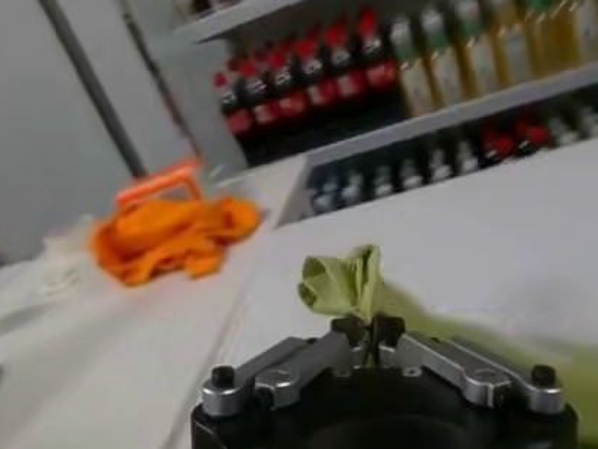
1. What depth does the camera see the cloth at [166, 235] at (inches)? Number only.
28
